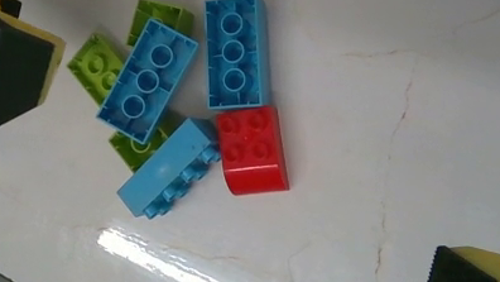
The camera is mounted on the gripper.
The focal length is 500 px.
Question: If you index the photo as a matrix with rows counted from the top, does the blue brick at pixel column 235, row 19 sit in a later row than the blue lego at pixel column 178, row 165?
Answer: no

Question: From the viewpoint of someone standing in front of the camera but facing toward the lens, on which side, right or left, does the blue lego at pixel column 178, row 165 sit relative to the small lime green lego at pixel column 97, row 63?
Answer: left

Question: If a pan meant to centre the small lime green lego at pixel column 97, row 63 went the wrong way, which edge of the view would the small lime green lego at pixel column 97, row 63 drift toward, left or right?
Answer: left

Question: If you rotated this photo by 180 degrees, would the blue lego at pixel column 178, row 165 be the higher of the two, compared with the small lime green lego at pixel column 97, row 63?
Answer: yes

